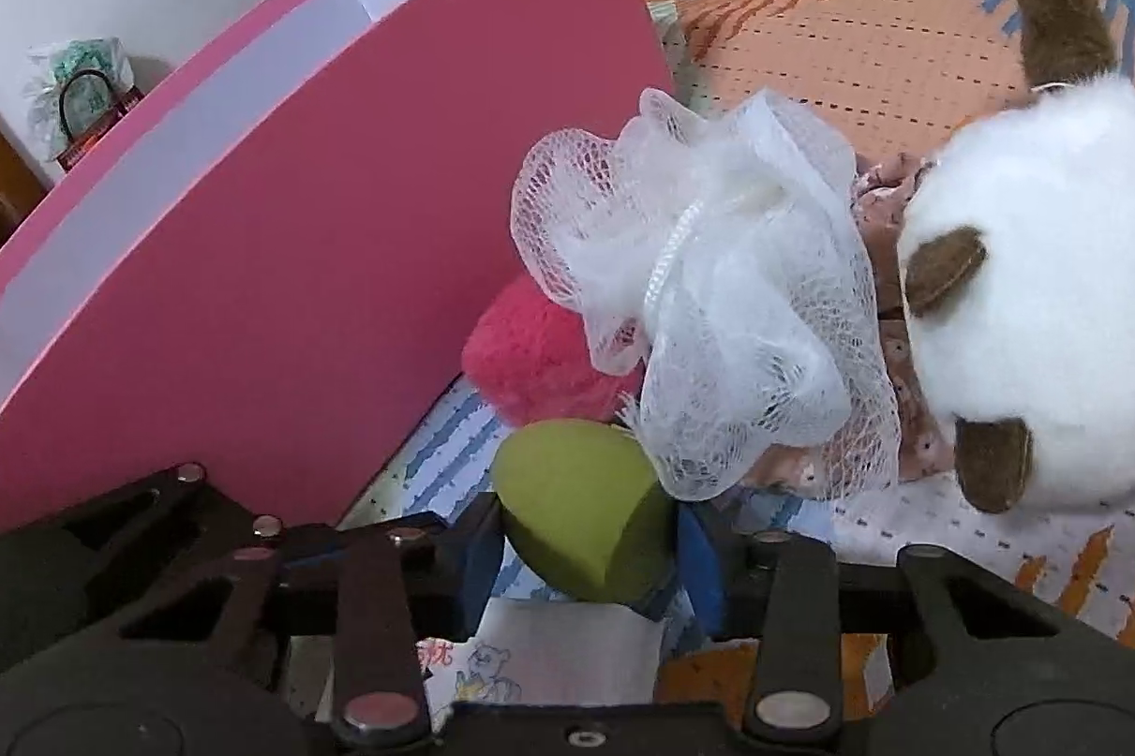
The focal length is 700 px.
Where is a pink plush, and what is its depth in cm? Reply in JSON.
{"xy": [526, 355], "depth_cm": 17.8}
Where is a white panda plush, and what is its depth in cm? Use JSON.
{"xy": [1052, 245], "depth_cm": 9.4}
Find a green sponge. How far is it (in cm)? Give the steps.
Pixel: (588, 508)
Endpoints: (577, 598), (587, 422)
Span in pixels = √((587 - 577)² + (598 - 422)²) = 176 px
Real span ≈ 3.5 cm
Distance from the camera = focal length · real span / span in pixels = 700 · 3.5 / 176 = 13.9 cm
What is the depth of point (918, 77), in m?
0.218
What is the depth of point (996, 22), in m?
0.213
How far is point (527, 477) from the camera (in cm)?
13.5
